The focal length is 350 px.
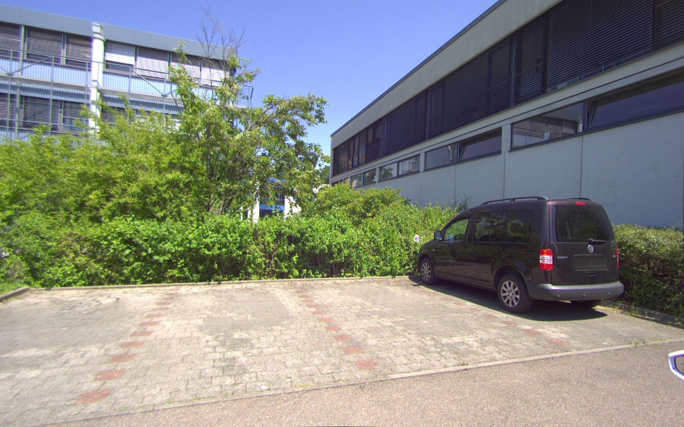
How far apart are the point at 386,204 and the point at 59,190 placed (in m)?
10.1

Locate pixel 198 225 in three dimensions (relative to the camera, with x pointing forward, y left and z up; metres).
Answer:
(7.60, 3.17, -0.19)

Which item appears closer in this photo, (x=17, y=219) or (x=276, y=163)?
(x=17, y=219)

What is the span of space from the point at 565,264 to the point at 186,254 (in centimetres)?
724

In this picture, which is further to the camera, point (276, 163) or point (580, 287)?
point (276, 163)

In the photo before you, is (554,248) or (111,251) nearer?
(554,248)

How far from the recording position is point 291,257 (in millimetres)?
8342

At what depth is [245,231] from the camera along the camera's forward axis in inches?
310

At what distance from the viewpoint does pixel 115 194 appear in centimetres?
797

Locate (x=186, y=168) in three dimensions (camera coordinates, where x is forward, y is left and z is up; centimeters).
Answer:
(932, 420, 123)

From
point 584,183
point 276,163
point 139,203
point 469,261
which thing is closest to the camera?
point 469,261

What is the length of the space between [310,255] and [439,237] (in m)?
3.15

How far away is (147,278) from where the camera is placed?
7656 mm

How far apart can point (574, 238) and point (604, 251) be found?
447mm

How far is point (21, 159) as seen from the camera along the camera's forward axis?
7.82 metres

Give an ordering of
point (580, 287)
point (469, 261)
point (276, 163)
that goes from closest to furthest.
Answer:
1. point (580, 287)
2. point (469, 261)
3. point (276, 163)

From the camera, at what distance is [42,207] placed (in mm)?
8385

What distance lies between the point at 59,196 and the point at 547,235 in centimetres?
1004

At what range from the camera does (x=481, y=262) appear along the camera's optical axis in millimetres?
6407

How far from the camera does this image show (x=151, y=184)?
8.24 metres

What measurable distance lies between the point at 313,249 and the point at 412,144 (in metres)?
12.1

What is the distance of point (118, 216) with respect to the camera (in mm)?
7773

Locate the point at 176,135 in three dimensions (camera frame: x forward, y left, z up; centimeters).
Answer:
(890, 426, 197)
